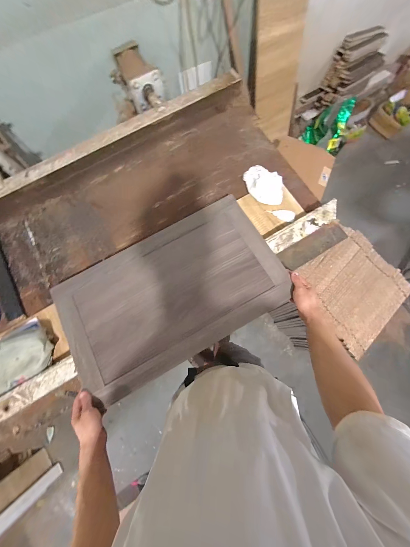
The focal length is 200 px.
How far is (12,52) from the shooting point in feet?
2.31

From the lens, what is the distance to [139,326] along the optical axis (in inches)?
22.05

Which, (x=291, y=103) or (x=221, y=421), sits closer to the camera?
(x=221, y=421)

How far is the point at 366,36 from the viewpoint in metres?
1.14

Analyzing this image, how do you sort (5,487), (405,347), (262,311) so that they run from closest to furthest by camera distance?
1. (262,311)
2. (5,487)
3. (405,347)

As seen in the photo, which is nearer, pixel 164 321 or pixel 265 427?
pixel 265 427

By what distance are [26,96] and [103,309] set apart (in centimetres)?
98.3

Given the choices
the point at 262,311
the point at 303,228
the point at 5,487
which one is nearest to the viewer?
the point at 262,311

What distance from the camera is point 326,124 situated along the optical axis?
130.9 cm

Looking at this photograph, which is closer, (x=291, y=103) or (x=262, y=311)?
(x=262, y=311)

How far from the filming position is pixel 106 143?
74.4 centimetres

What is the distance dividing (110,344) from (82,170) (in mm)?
644

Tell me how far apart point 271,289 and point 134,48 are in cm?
107.1

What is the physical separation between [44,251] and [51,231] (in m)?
0.08

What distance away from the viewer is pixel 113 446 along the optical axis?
45.78 inches

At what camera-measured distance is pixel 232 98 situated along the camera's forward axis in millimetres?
800

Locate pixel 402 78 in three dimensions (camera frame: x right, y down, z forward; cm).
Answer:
(155.8, -153.6, 155.0)

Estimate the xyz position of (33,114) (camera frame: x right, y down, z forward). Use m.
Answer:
(-0.764, -0.706, 0.875)

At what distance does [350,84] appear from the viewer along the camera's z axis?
1318mm

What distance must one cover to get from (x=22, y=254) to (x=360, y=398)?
101.8 centimetres

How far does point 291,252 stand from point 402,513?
59.1 centimetres

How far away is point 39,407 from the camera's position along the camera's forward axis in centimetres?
56.8

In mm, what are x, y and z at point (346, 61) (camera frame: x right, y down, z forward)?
(883, -1320, 1226)
